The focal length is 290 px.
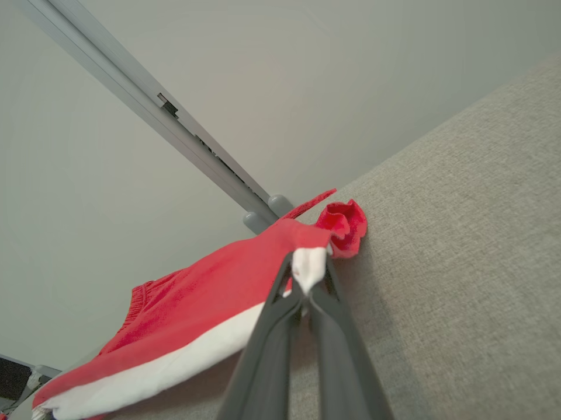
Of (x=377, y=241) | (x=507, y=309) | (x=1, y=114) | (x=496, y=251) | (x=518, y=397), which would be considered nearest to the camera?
(x=518, y=397)

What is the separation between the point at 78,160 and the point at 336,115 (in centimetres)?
48.6

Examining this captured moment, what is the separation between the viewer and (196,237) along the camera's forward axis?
2.229ft

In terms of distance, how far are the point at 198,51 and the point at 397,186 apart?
39.8cm

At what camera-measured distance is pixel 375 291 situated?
0.516 feet

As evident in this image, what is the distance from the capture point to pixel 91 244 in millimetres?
675

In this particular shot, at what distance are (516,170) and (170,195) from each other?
0.570m

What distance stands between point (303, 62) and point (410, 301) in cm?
44.4

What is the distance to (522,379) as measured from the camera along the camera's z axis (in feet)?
0.288

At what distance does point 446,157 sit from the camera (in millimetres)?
208

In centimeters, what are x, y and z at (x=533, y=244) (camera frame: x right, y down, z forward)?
(11.4, 1.5, 11.9)

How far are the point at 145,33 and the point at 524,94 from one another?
19.14 inches

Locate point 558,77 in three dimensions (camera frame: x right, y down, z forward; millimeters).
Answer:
(201, -97, 194)

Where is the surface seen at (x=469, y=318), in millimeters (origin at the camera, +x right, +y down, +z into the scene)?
(81, 47, 114)

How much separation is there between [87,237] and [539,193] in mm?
769

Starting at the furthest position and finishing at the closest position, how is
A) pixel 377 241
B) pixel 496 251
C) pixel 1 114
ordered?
pixel 1 114
pixel 377 241
pixel 496 251

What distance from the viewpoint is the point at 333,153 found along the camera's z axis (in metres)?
0.574

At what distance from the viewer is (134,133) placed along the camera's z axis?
1.742 feet

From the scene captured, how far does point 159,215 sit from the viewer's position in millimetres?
633

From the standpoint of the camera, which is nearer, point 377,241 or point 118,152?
point 377,241

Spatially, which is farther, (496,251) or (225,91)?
(225,91)

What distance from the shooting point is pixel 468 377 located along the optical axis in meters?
0.099

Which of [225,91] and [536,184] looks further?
[225,91]
